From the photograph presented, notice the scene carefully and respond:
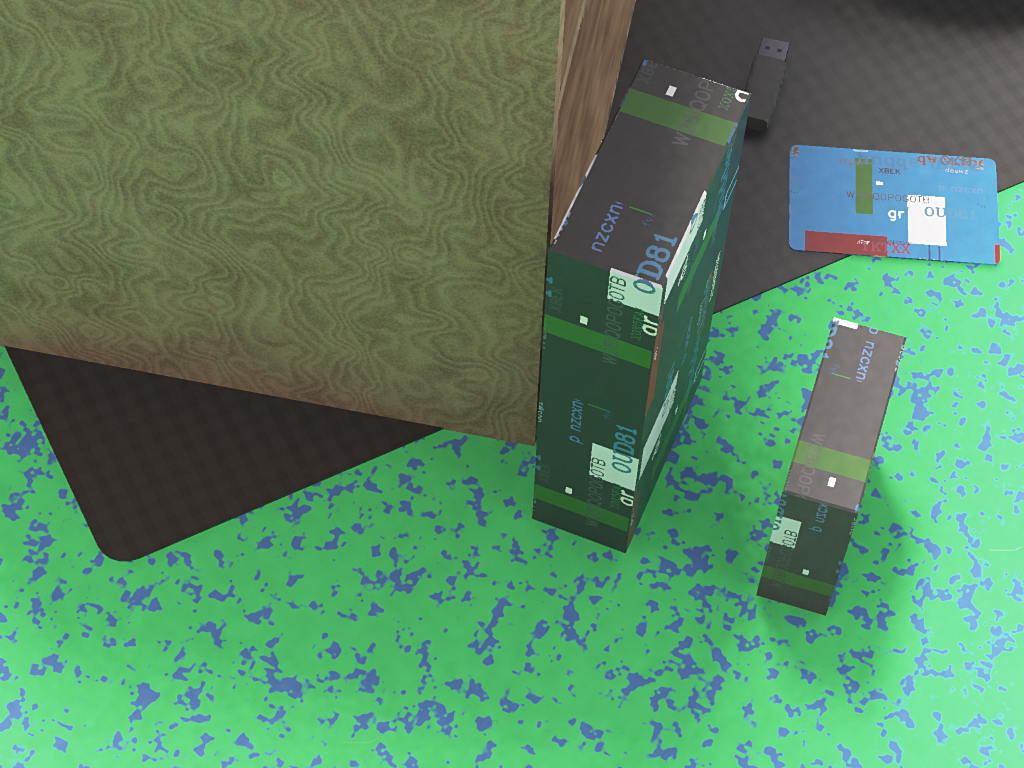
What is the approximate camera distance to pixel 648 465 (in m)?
0.81

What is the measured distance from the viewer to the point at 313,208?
2.480 ft

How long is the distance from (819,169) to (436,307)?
0.22 m

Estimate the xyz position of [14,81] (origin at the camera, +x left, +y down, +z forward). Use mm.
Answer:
(162, -99, 730)

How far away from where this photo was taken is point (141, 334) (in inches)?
33.41

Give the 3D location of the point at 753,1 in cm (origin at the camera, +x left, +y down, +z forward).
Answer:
(-10.6, -16.8, 97.9)

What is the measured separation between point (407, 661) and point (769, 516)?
0.15 m

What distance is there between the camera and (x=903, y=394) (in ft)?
2.87

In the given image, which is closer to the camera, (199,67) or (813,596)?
(199,67)

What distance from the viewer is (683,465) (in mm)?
856

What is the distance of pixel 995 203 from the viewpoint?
3.028 ft

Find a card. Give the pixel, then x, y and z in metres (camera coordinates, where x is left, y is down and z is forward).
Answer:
(893, 205), at (-0.157, -0.074, 0.921)

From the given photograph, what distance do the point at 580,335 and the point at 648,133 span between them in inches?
2.70

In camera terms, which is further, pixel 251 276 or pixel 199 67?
pixel 251 276

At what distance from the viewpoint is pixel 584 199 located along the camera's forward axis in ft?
2.30

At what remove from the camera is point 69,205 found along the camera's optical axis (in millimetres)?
784

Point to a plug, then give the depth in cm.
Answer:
[765,82], 94.4 cm

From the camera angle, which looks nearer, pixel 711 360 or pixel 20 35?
pixel 20 35

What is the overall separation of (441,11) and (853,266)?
30.2 centimetres
